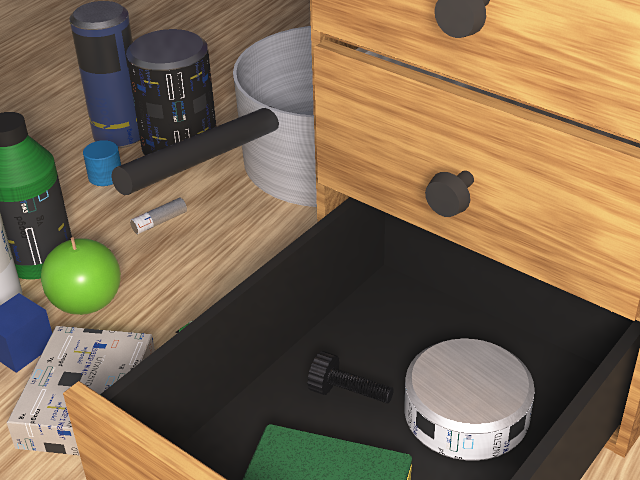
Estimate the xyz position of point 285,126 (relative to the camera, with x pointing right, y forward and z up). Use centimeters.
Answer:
(-2.9, 83.8, 9.6)

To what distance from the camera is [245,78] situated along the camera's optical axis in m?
0.92

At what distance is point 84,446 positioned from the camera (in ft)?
1.91

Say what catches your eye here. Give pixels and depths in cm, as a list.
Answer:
- can (106, 70): 90.9 cm

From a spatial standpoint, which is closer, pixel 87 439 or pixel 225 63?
pixel 87 439

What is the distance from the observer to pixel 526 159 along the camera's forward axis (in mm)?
567

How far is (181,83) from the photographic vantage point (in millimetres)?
883

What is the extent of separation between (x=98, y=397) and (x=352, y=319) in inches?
9.81

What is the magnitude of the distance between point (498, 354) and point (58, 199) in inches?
14.58

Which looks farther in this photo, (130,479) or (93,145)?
(93,145)

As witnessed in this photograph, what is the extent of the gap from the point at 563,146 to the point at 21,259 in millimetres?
461

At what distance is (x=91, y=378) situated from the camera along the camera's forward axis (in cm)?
68.8

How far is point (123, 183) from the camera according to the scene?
723mm

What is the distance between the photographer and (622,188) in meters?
0.54

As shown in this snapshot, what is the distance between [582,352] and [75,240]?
391 mm

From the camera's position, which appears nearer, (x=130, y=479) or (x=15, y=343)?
(x=130, y=479)

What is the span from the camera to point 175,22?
1178 millimetres

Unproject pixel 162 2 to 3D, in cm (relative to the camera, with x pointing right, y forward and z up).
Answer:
(-19.5, 122.2, 29.3)
